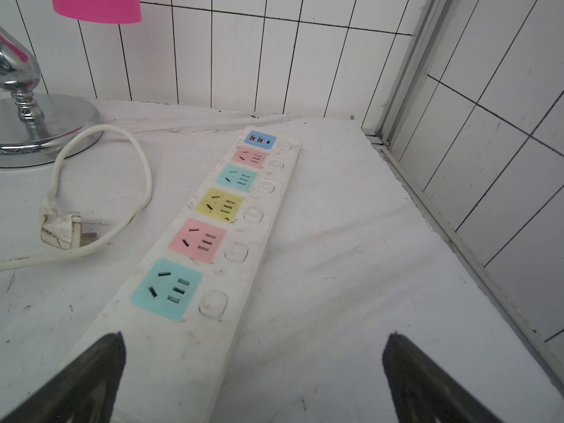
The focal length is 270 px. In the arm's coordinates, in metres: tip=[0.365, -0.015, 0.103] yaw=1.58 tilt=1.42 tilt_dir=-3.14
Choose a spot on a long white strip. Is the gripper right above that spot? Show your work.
Long white strip: at (214, 240)
Going straight down, the gripper lands: below the picture
Offset right in the picture ≈ -0.029 m
Offset up in the picture ≈ 0.102 m
Picture right, in the arm's axes = (cos(yaw), sin(yaw)) = (cos(1.58), sin(1.58)) = (-0.009, 1.000)
Picture up, in the arm's axes = (-sin(yaw), cos(yaw)) = (-1.000, -0.009)
Move = offset right · picture right + offset up · picture up = -0.029 · (-0.009, 1.000) + 0.102 · (-1.000, -0.009) = (-0.102, -0.030) m
Goal = tip + move = (0.365, -0.015) + (-0.102, -0.030) = (0.263, -0.045) m
Distance to move = √((-0.102)² + (-0.030)²) = 0.106 m
Lined up (within 0.02 m)? 0.106 ≥ 0.02, so no
